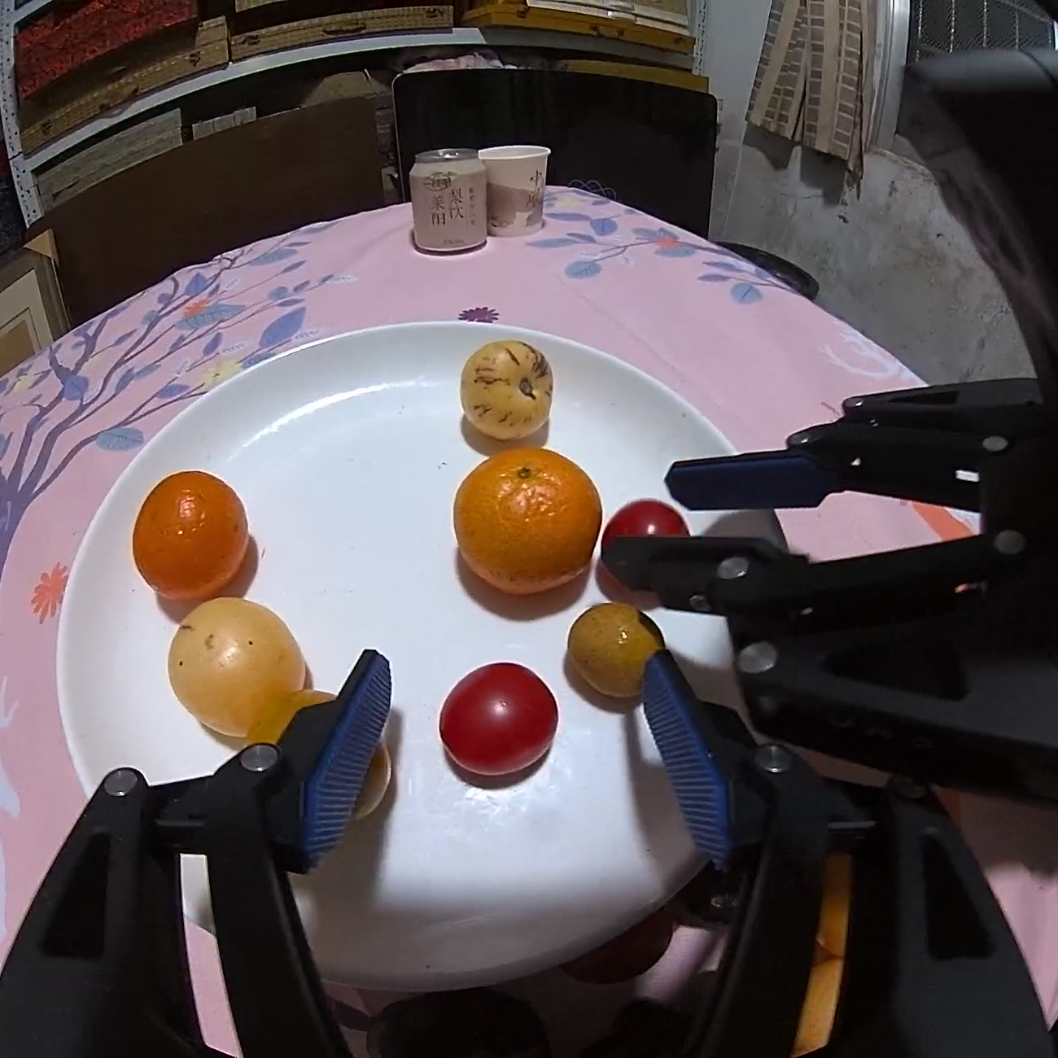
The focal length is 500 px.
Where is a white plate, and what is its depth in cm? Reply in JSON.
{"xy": [343, 446], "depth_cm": 21.4}
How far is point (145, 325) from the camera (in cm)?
32.8
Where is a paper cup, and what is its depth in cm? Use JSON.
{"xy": [515, 170], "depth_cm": 35.3}
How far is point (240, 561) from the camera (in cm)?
16.1
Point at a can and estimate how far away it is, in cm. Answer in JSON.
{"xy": [448, 181], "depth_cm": 32.8}
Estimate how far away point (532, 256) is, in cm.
37.6
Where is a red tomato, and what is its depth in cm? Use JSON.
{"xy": [497, 718], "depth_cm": 11.9}
